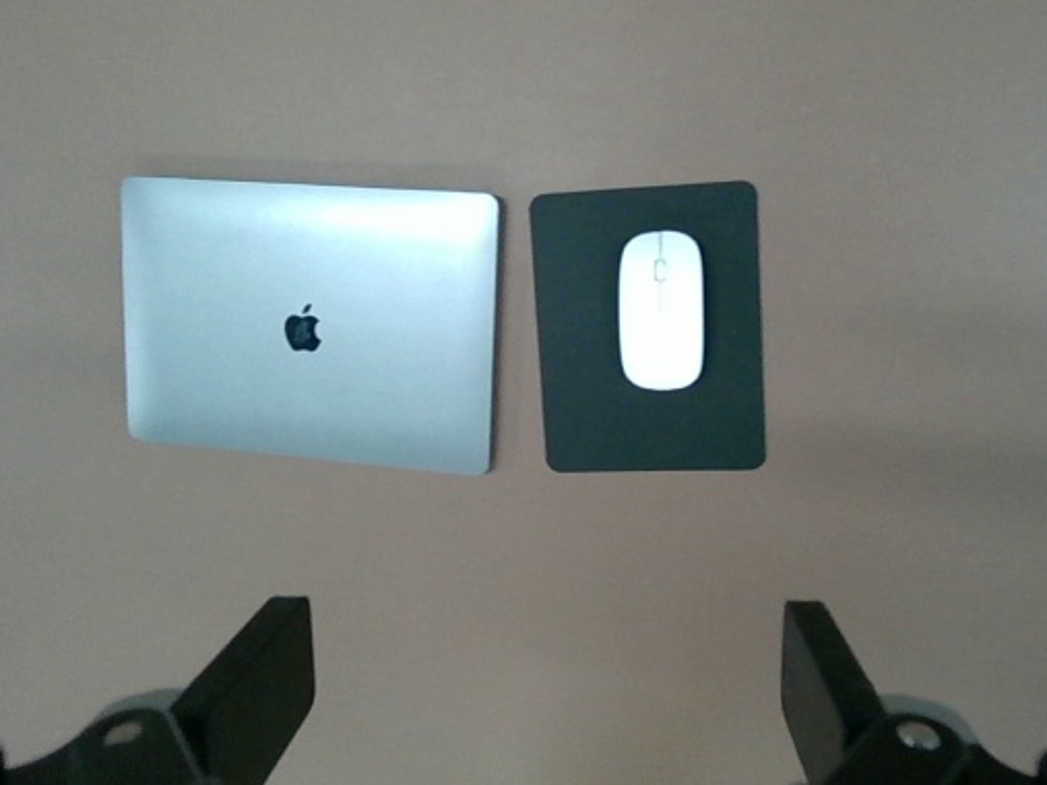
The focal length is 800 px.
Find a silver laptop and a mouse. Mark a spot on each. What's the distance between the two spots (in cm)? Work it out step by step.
Silver laptop: pixel (312, 321), depth ~ 61.4 cm
Mouse: pixel (661, 273), depth ~ 56.5 cm
Offset across the image ~ 26.6 cm
Depth offset = 61.4 - 56.5 = 4.9 cm
Straight-line distance = sqrt(offset across the image**2 + depth offset**2) = sqrt(26.6**2 + 4.9**2) = 27.0 cm
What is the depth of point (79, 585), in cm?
68.5
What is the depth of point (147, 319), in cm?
63.7
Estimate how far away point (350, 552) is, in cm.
64.5
